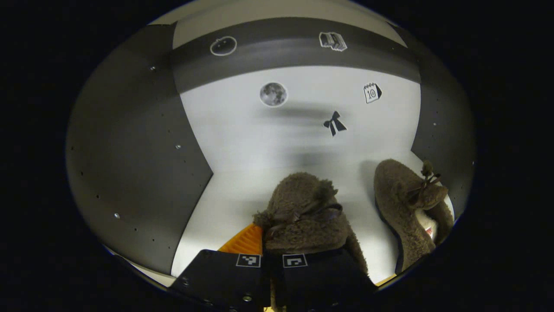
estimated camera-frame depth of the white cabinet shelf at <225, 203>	21 centimeters
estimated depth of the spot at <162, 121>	14 centimeters
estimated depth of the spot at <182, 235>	14 centimeters
